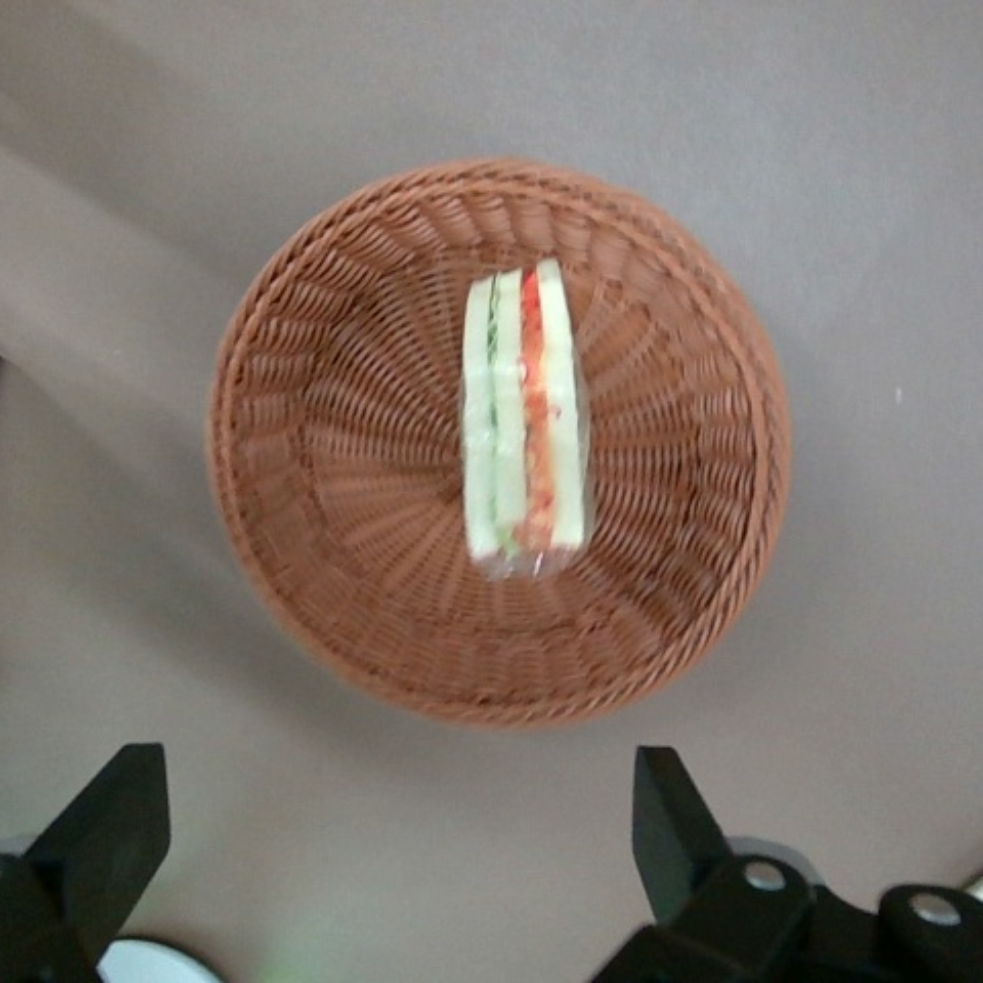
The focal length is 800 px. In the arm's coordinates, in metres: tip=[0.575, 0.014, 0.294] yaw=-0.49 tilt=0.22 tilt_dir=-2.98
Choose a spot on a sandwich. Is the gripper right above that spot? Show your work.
Sandwich: at (523, 420)
Going straight down, the gripper lands at: (505, 510)
Gap right in the picture: about 0.004 m
Gap up in the picture: about 0.031 m
Picture right, in the arm's axes = (cos(yaw), sin(yaw)) = (cos(-0.49), sin(-0.49)) = (0.882, -0.471)
Picture up, in the arm's axes = (-sin(yaw), cos(yaw)) = (0.471, 0.882)
Move = gap right * picture right + gap up * picture up = 0.004 * (0.882, -0.471) + 0.031 * (0.471, 0.882) = (0.018, 0.025) m
Target = tip + move = (0.575, 0.014) + (0.018, 0.025) = (0.593, 0.039) m
Length of the move = sqrt(0.018^2 + 0.025^2) = 0.031 m
Lined up (within 0.02 m)? 0.031 >= 0.02, so no
